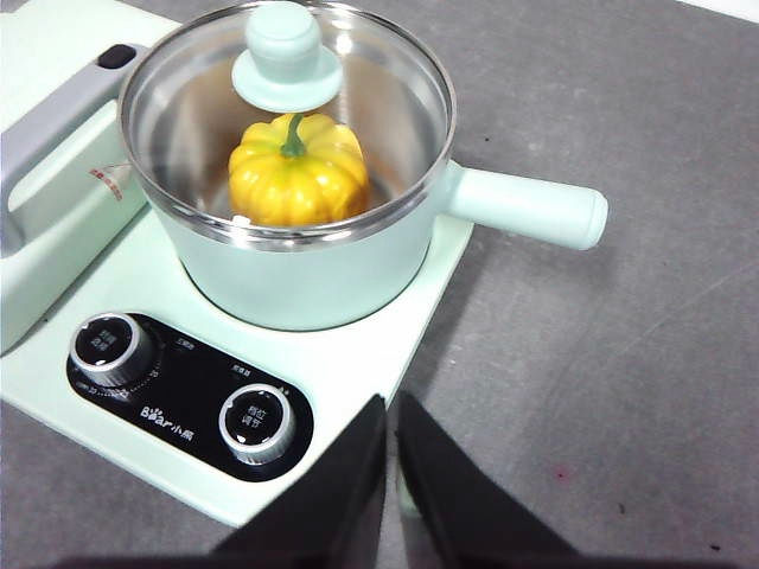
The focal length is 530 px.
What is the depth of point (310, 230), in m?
0.225
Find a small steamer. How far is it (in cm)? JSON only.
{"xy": [308, 268], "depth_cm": 24.4}
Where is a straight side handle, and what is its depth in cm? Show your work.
Location: (529, 204)
Edge pixels: (517, 234), (530, 179)
Apparent size = sqrt((530 - 517)^2 + (234 - 179)^2) = 57 px
Real size: about 2.8 cm
Depth = focal length * real size / apparent size = 530 * 2.8 / 57 = 26.0 cm
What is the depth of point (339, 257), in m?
0.243
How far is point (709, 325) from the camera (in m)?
0.373
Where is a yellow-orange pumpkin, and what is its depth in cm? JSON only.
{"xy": [298, 168], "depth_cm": 28.7}
